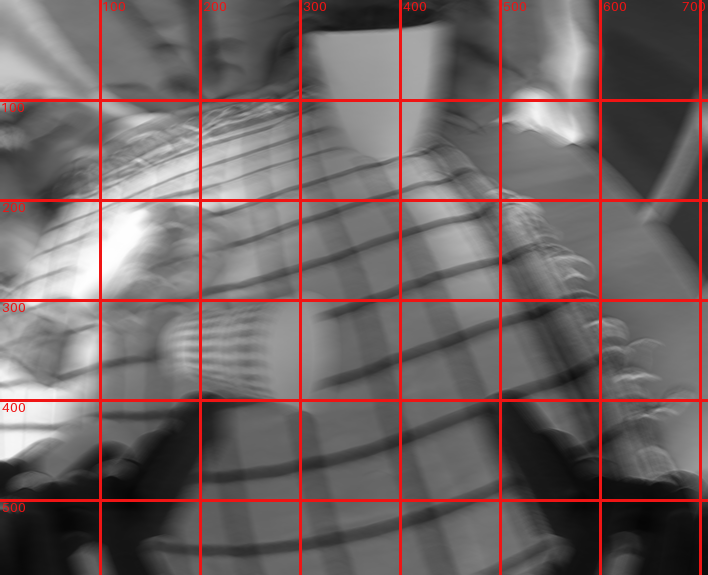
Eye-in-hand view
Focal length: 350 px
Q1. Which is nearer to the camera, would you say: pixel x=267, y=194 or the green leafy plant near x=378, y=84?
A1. green leafy plant near x=378, y=84

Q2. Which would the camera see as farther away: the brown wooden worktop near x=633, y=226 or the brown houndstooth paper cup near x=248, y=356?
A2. brown wooden worktop

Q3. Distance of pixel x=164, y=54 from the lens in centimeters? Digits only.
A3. 33.9

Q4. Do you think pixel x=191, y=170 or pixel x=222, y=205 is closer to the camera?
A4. pixel x=222, y=205

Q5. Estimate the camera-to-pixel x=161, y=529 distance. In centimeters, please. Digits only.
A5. 6.0

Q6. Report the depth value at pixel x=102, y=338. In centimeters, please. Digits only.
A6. 27.3

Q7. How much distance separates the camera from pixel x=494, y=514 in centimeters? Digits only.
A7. 16.7

